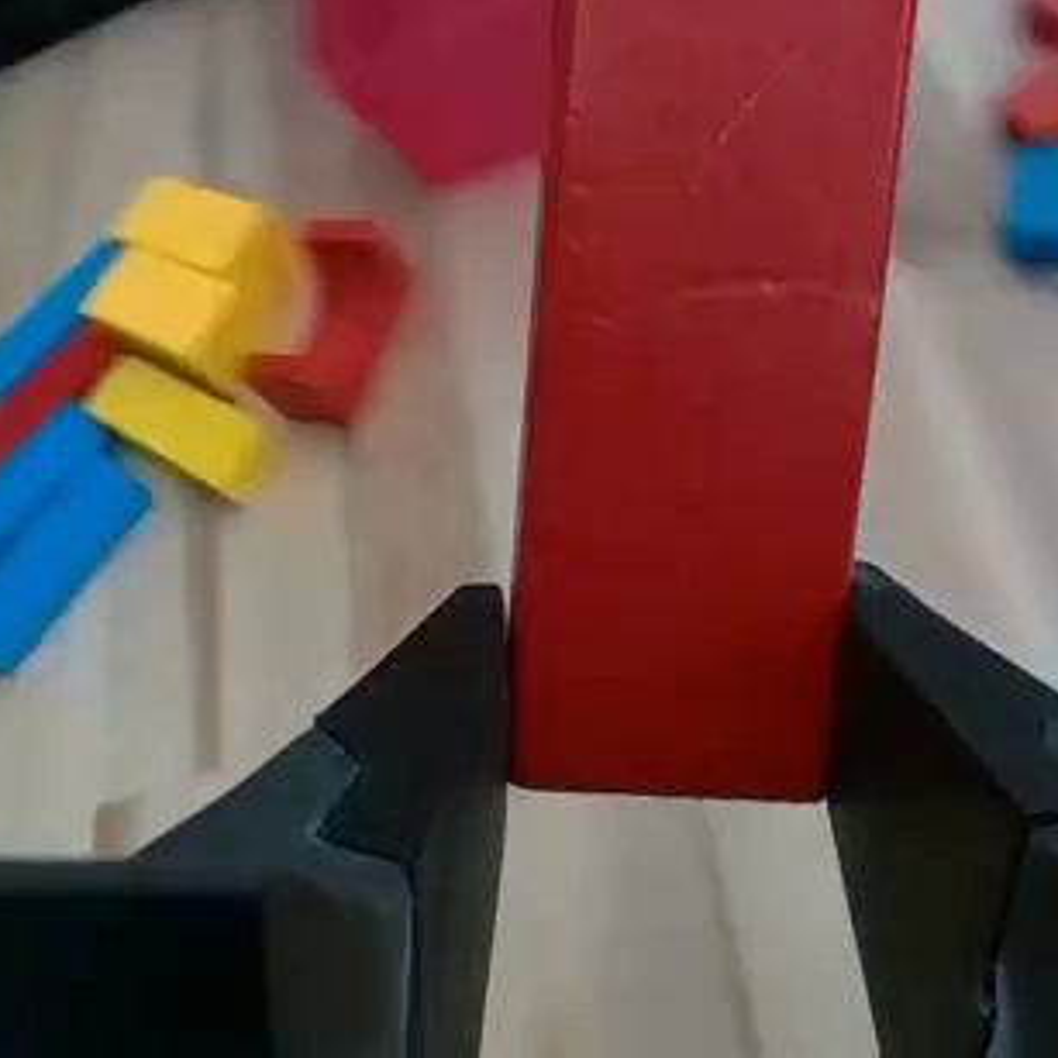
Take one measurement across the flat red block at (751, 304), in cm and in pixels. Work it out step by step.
Actual size ≈ 2.6 cm
Edge pixels: (539, 287), (879, 315)
Size in the image = √((879 − 539)² + (315 − 287)²) = 341 px
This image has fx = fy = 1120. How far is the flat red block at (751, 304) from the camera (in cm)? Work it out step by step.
Distance = focal length × actual size / size in the image = 1120 × 2.6 / 341 = 8.5 cm
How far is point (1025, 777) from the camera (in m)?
0.067
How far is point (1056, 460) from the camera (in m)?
0.271
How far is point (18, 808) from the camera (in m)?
0.337
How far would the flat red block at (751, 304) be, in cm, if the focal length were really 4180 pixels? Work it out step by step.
Distance = focal length × actual size / size in the image = 4180 × 2.6 / 341 = 31.9 cm
